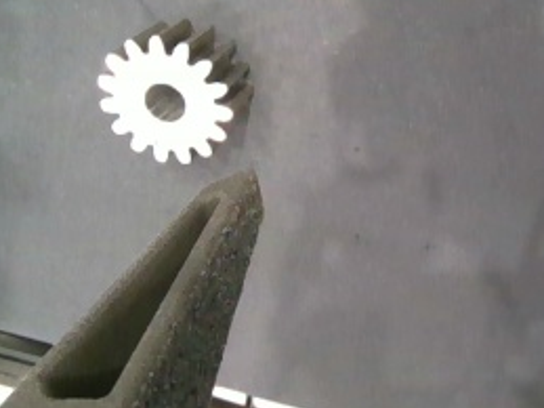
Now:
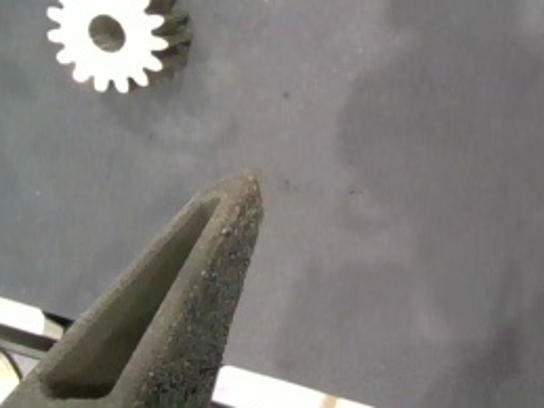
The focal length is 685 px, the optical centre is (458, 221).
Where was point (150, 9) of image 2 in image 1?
[210, 77]
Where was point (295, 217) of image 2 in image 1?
[365, 271]
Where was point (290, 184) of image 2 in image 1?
[361, 238]
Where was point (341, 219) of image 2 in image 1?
[414, 273]
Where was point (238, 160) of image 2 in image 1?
[305, 215]
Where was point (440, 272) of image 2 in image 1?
[518, 323]
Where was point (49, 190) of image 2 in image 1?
[105, 245]
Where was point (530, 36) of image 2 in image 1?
out of view
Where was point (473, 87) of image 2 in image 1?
out of view
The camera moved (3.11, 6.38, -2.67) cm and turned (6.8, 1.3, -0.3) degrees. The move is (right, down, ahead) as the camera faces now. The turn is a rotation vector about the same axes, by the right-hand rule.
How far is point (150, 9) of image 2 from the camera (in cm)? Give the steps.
Same point in image 1: (210, 77)
Lens distortion: small
With the camera's turn undone = (210, 77) rotated by (-6.8, -1.3, 0.3) degrees = (197, 158)
Disparity in y = 158 - 9 = 149 px
Pixels from centre = 158 - 221 = -63 px
Depth = (focal length * move down - pixels from centre * move ahead) / disparity = (685 * 6.38 - (-63) * (-2.67)) / 149 = (4370.3 - 168.21) / 149 = 4202.09 / 149 = 28.2 cm
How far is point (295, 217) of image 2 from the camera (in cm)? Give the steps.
Same point in image 1: (365, 271)
Lens distortion: small
With the camera's turn undone = (365, 271) rotated by (-6.8, -1.3, 0.3) degrees = (347, 354)
Disparity in y = 354 - 217 = 137 px
Pixels from centre = 354 - 221 = 133 px
Depth = (focal length * move down - pixels from centre * move ahead) / disparity = (685 * 6.38 - 133 * (-2.67)) / 137 = (4370.3 - (-355.11)) / 137 = 4725.41 / 137 = 34.5 cm
